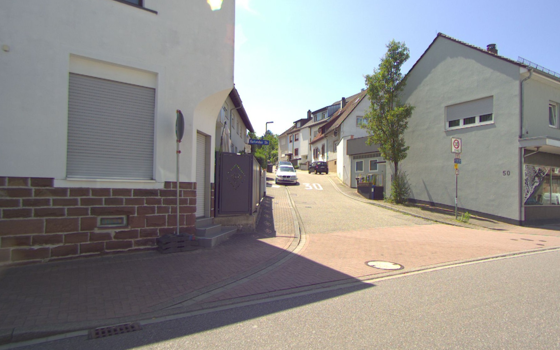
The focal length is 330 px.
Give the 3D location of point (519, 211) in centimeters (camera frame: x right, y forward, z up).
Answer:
(1057, 1469, -154)

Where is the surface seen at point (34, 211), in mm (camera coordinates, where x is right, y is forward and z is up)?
(-4512, 6069, -653)

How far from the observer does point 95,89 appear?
6961mm

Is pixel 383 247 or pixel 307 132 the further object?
pixel 307 132

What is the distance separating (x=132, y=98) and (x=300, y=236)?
17.9 feet

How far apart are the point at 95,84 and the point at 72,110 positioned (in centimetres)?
69

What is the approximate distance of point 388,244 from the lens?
8.57 metres

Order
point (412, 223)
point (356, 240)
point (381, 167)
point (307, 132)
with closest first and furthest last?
point (356, 240) → point (412, 223) → point (381, 167) → point (307, 132)

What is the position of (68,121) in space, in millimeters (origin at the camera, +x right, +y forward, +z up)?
(-4240, 6650, 1027)

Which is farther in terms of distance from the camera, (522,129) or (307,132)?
(307,132)

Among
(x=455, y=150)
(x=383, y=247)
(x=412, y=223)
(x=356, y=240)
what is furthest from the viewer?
(x=455, y=150)

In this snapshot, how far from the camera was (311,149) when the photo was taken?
51.7 m

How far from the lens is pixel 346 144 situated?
27.0 metres

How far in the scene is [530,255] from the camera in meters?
7.80

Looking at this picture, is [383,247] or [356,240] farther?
[356,240]

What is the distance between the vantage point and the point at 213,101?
883 centimetres

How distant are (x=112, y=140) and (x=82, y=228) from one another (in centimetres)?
187

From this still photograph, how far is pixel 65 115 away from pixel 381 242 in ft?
25.7

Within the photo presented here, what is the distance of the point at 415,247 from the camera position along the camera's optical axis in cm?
827

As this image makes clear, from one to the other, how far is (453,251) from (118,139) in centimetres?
805

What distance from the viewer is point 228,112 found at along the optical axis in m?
29.2

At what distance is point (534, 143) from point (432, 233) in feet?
27.0

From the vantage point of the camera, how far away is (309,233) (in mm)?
9978
